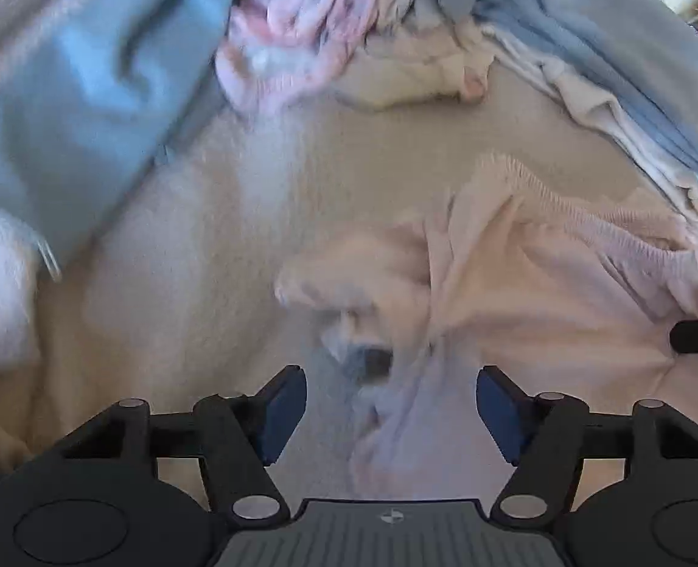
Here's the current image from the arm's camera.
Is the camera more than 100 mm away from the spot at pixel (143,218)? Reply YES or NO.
YES.
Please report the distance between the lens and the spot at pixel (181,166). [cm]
Approximately 18.6 cm.
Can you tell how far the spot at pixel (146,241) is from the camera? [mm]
Approximately 172 mm.
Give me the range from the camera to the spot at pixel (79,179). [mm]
Approximately 144 mm.
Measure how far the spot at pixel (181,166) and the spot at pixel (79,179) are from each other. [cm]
Approximately 5.2 cm.
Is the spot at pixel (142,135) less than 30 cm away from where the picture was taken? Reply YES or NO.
YES.
